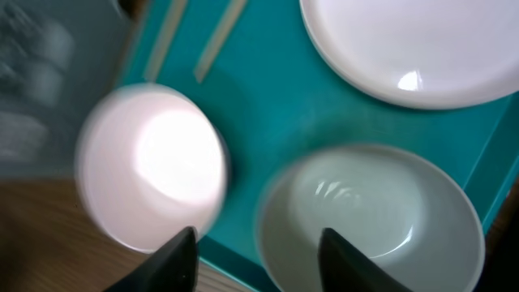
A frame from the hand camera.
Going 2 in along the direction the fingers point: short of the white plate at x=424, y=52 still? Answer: yes
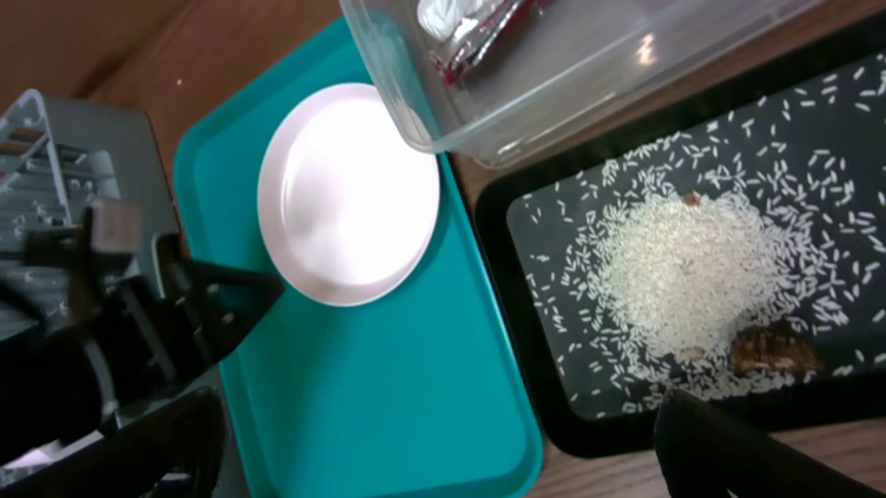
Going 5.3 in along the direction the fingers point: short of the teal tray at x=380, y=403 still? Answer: yes
